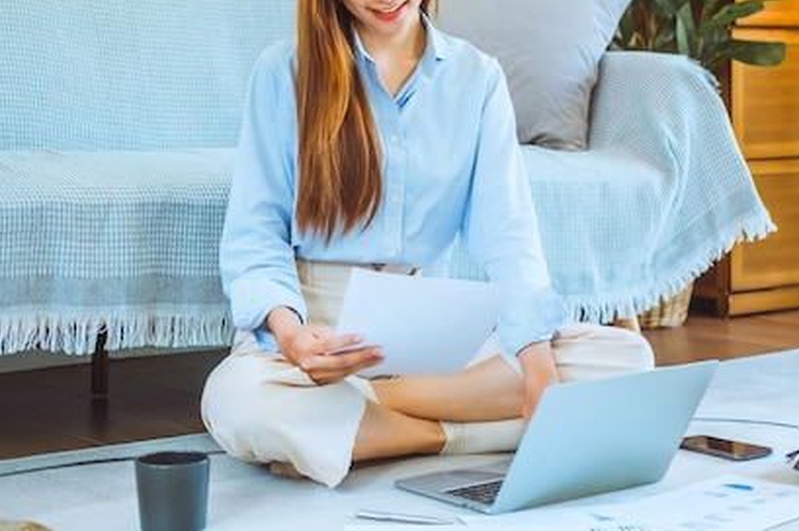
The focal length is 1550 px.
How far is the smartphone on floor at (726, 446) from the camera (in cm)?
208.9
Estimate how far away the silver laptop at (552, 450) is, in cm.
177.8
